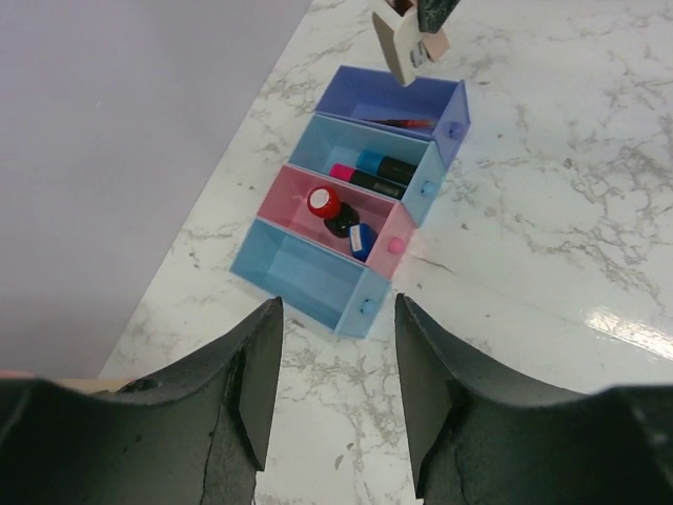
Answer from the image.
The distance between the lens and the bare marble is 16.8 inches.
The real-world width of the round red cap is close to 1.4 inches.
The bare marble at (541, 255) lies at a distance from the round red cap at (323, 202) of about 9.3 inches.
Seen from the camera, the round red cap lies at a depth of 18.0 inches.
